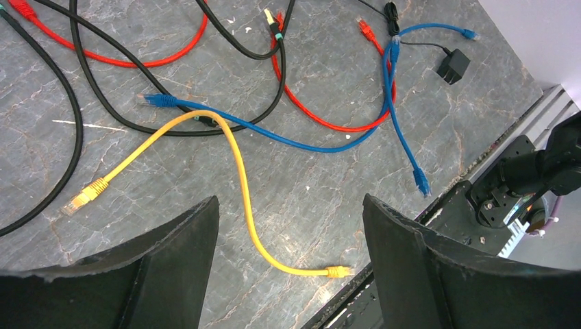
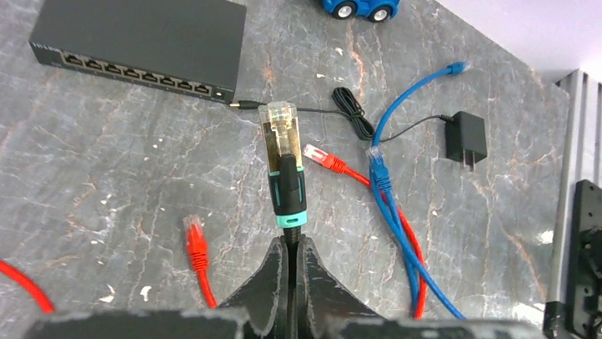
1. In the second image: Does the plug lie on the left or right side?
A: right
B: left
A
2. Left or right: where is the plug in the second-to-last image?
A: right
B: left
A
